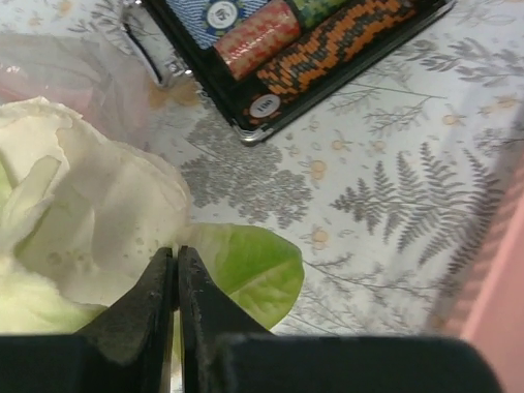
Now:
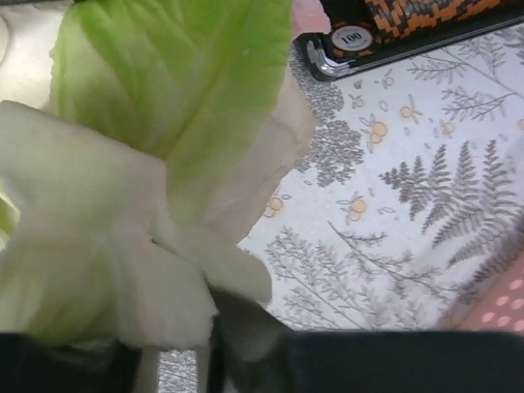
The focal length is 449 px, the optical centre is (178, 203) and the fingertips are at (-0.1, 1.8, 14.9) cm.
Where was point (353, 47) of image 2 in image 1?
[266, 112]
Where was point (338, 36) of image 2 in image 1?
[254, 108]
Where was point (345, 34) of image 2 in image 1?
[260, 104]
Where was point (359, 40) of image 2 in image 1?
[270, 105]
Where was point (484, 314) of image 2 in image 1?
[459, 303]
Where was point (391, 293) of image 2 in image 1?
[373, 304]
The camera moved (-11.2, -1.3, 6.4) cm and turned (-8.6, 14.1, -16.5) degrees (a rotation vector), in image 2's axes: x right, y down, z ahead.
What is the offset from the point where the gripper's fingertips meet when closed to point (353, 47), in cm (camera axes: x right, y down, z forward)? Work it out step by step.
In image 1: (266, 112)
Lens distortion: small
With the camera's turn undone = (266, 112) rotated by (8.6, -14.1, 16.5) degrees = (189, 57)
Shift in x = 189 − 353 = -164 px
Pixels from centre = 189 − 178 = 11 px
Depth = (focal length × move right − pixels from centre × move ahead) / shift = (449 × (-11.2) − 11 × 6.4) / (-164) = (-5028.8 − 70.4) / (-164) = -5099.2 / (-164) = 31.1 cm
Right of the camera = (x − centre x) × depth / focal length = (353 − 178) × 31.1 / 449 = 12.1 cm
Down from the camera = (y − centre y) × depth / focal length = (47 − 203) × 31.1 / 449 = -10.8 cm
From the fingertips = (right, down, depth) − fingertips = (12.1, -10.8, 31.1) − (-0.1, 1.8, 14.9) = (12.2, -12.6, 16.2) cm
Between the fingers? no
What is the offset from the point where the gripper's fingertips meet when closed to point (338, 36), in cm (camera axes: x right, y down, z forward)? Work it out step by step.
In image 1: (254, 108)
Lens distortion: small
With the camera's turn undone = (254, 108) rotated by (8.6, -14.1, 16.5) degrees = (179, 48)
Shift in x = 179 − 338 = -159 px
Pixels from centre = 179 − 178 = 1 px
Depth = (focal length × move right − pixels from centre × move ahead) / shift = (449 × (-11.2) − 1 × 6.4) / (-159) = (-5028.8 − 6.4) / (-159) = -5035.2 / (-159) = 31.7 cm
Right of the camera ≈ 11.4 cm
Down from the camera ≈ -11.9 cm
From the fingertips = (right, down, depth) − fingertips = (11.4, -11.9, 31.7) − (-0.1, 1.8, 14.9) = (11.5, -13.7, 16.8) cm
Between the fingers? no
